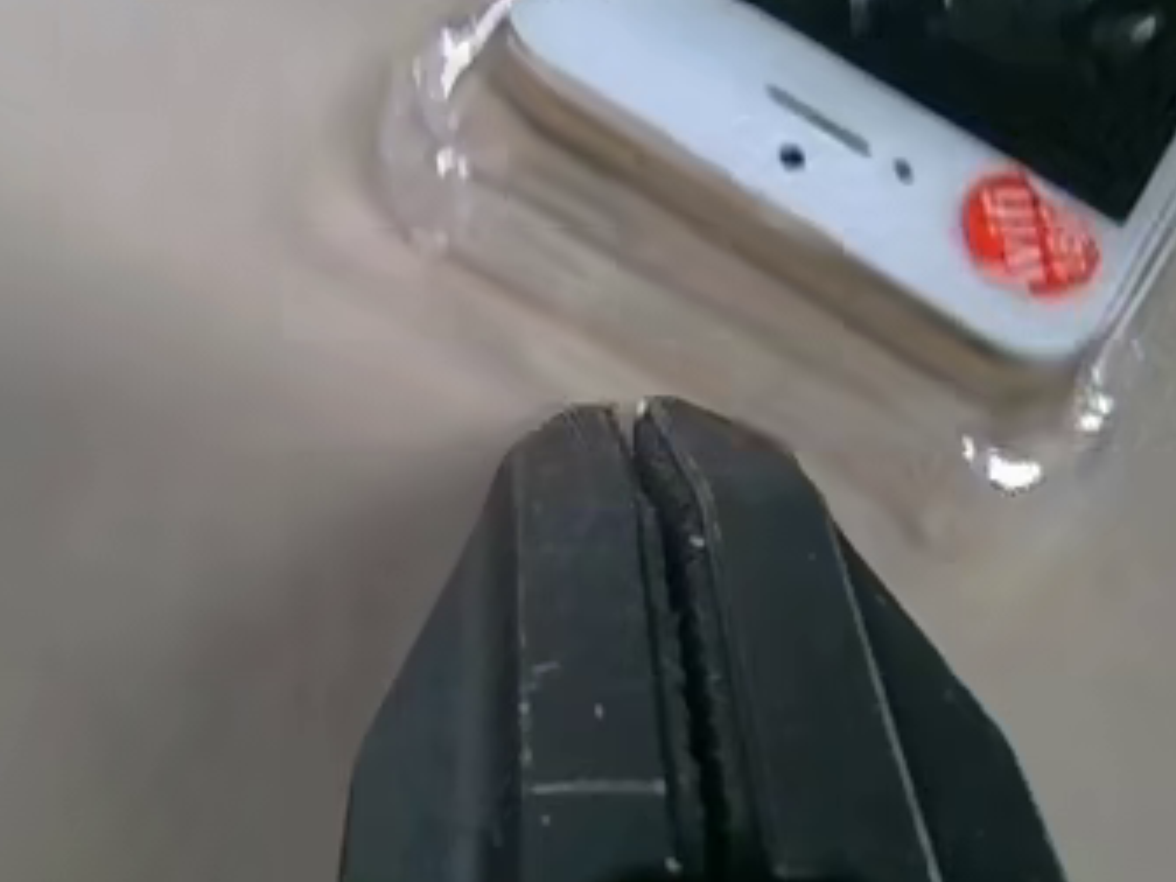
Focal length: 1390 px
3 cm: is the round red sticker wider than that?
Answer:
No
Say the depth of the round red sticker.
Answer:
~10.9 cm
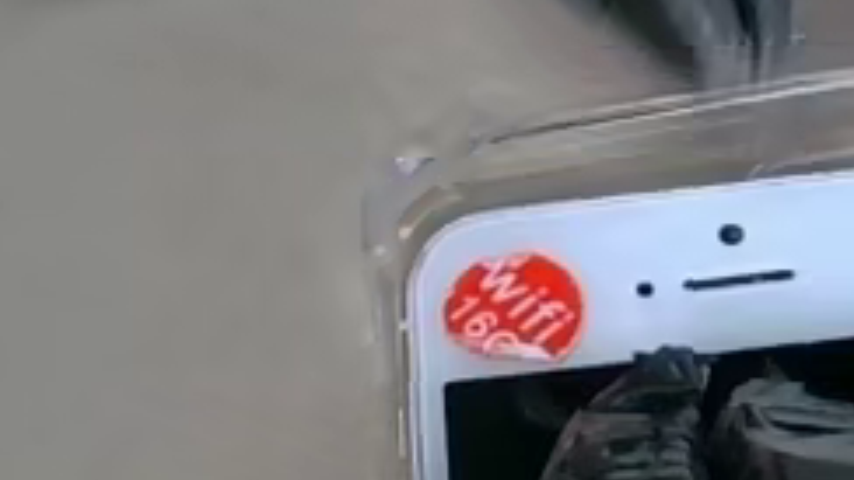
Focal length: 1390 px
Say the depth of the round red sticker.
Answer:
~11.7 cm
